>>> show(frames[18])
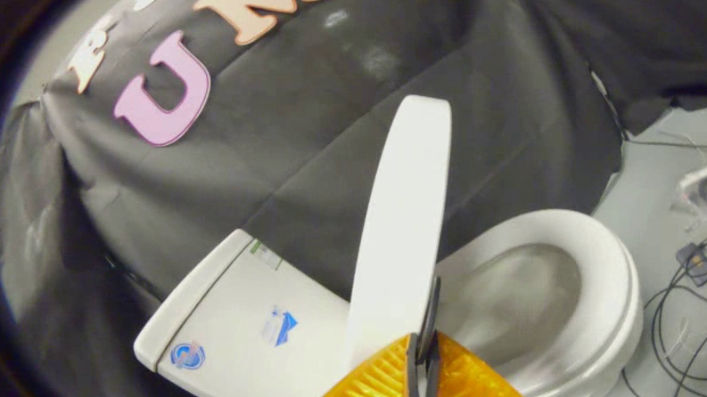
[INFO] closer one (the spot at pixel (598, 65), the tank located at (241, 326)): The tank located at (241, 326)
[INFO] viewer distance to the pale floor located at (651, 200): 48.3cm
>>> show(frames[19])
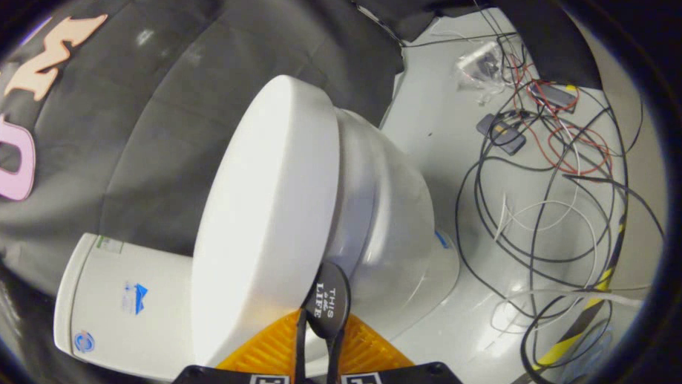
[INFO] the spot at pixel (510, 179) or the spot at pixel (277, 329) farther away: The spot at pixel (510, 179)
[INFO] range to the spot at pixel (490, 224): 40.4cm
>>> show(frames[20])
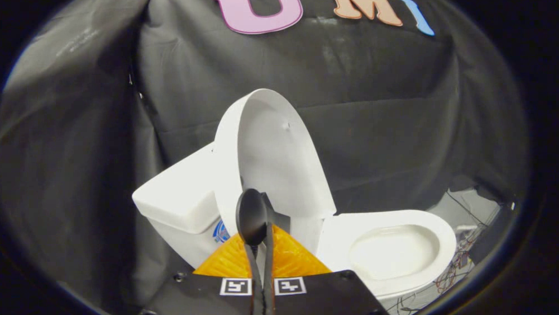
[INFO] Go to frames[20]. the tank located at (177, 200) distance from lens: 15.3cm
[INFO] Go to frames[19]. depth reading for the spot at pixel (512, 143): 40.1cm
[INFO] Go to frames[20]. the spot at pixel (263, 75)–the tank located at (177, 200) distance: 50.9cm
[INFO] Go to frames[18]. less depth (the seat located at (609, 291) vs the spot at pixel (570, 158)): The seat located at (609, 291)
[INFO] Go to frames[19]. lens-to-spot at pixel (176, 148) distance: 53.2cm
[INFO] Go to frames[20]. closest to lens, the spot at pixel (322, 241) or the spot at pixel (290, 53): The spot at pixel (322, 241)
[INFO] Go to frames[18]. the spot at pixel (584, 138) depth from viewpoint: 67.7cm
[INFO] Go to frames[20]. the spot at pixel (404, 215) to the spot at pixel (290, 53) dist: 64.5cm
